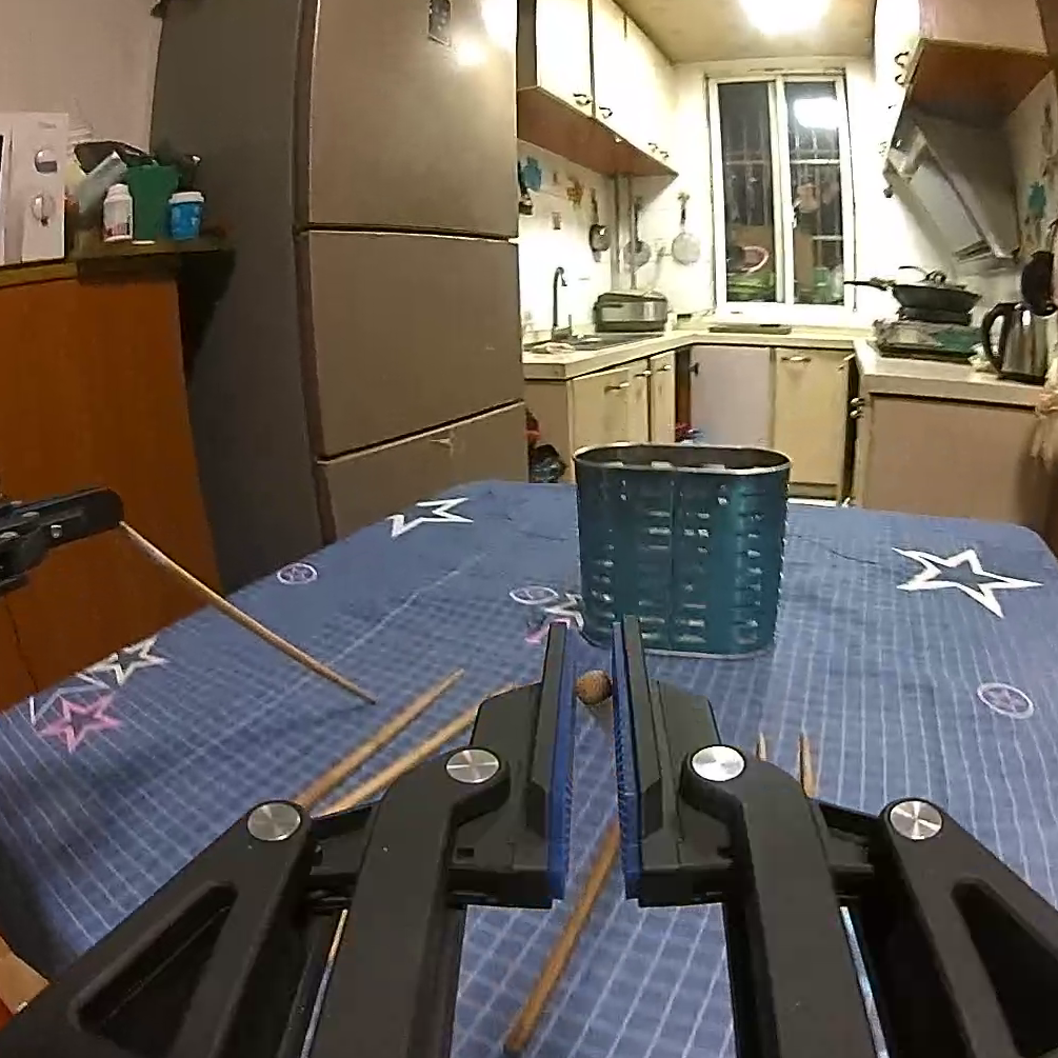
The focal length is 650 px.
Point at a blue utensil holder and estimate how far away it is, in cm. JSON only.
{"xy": [682, 527], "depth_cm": 42.9}
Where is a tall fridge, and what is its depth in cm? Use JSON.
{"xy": [337, 85], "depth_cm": 81.0}
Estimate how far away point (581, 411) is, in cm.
187.2
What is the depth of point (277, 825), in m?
0.061
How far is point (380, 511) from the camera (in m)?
1.020
